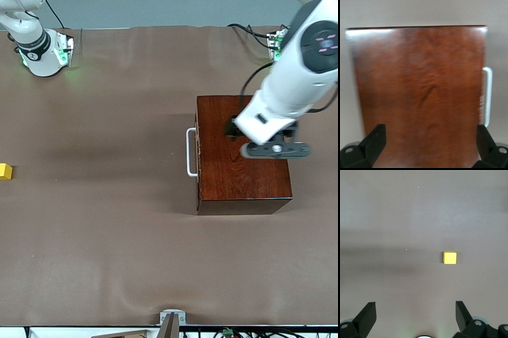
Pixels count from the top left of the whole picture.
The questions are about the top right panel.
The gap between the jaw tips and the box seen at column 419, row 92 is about 6.1 inches.
